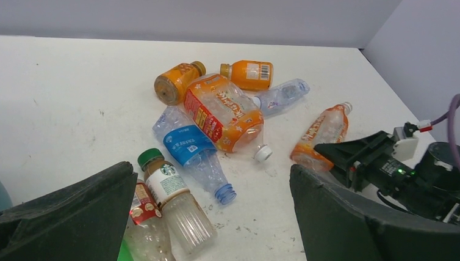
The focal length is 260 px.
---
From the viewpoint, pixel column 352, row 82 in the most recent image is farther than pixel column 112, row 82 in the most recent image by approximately 9.1 inches.
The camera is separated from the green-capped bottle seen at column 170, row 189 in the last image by 14.9 inches.
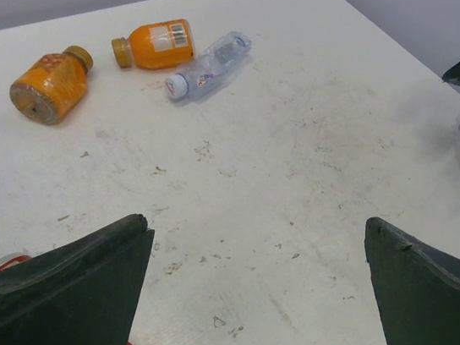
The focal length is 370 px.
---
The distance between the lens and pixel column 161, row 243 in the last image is 17.1 inches.
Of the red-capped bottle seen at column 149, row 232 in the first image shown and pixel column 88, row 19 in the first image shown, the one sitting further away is pixel column 88, row 19 in the first image shown.
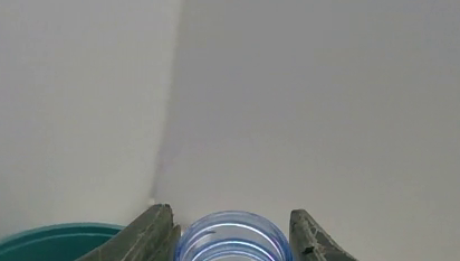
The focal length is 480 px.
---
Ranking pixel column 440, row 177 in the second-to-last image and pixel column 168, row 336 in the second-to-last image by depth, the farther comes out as pixel column 440, row 177 in the second-to-last image.
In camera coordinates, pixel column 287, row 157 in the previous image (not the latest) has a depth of 20.9 inches.
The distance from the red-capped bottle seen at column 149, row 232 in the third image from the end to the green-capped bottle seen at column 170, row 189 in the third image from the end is 2.6 inches.
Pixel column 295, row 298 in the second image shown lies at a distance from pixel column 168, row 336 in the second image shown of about 5.6 inches.
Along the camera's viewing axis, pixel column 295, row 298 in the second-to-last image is 16.3 inches out.
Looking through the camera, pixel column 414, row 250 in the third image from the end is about 2.1 inches away.
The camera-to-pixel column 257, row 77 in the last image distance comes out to 27.2 inches.
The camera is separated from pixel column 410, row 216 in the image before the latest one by 19.6 inches.
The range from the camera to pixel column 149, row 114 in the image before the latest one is 21.5 inches.
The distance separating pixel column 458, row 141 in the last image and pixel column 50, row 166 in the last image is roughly 19.9 inches.
